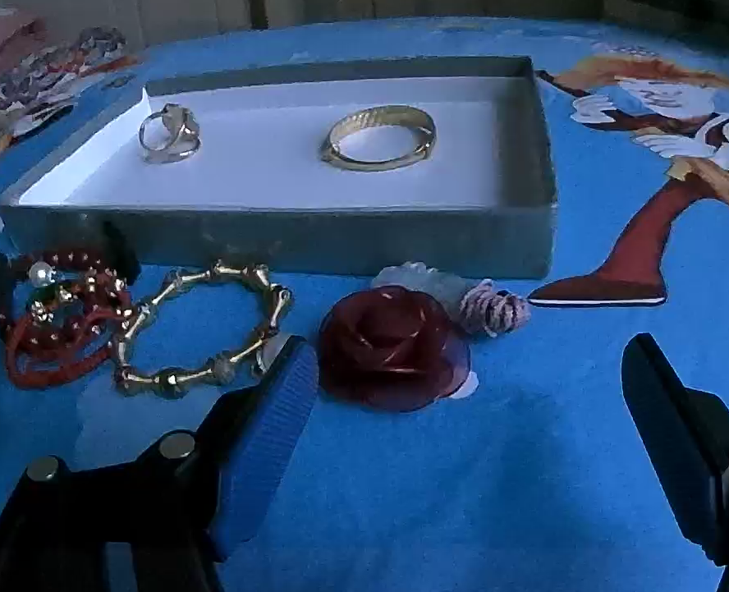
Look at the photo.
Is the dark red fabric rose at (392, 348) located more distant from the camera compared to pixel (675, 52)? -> no
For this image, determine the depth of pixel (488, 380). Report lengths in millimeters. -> Pixel (488, 380) sits about 154 mm away.
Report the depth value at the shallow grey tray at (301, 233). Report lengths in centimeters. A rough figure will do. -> Around 19 cm.
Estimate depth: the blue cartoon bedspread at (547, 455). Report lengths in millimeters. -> I'd estimate 131 mm.
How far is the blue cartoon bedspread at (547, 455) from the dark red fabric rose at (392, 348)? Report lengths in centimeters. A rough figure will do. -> That's roughly 5 cm.
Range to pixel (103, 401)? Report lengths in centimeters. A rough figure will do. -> Roughly 17 cm from the viewpoint.
